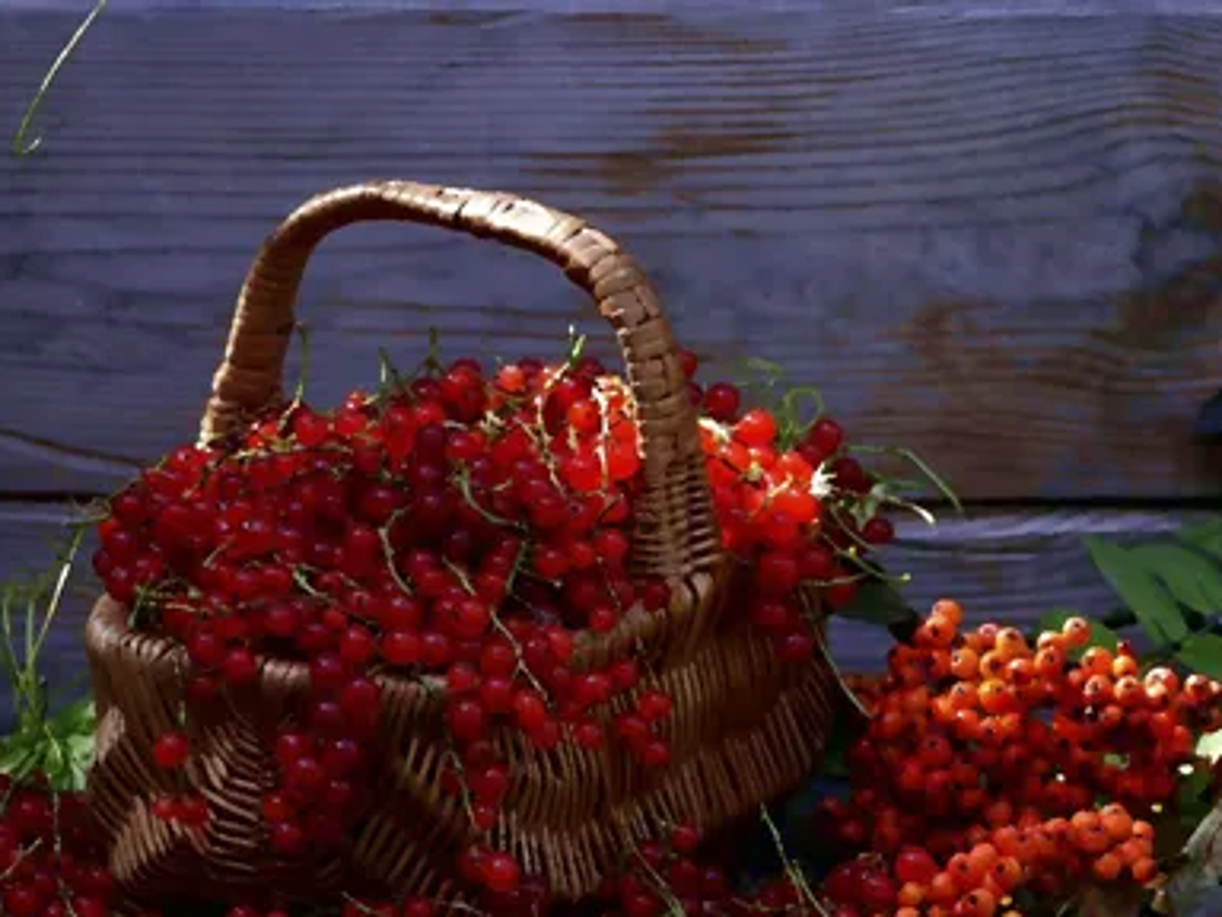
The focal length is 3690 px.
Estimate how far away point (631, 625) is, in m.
1.105
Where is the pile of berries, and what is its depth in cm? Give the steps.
Position in the image: (463, 571)
Edge pixels: (138, 622), (883, 501)
Apparent size = √((883 − 138)² + (622 − 501)²) = 755 px
True size ≈ 22.5 cm
Distance = focal length × true size / apparent size = 3690 × 22.5 / 755 = 110.0 cm
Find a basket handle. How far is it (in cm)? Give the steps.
Position in the image: (513, 227)
Edge pixels: (265, 246), (698, 431)
Apparent size = √((698 − 265)² + (431 − 246)²) = 471 px
True size ≈ 14.3 cm
Distance = focal length × true size / apparent size = 3690 × 14.3 / 471 = 112.0 cm
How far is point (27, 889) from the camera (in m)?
1.122
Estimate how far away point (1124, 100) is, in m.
1.386
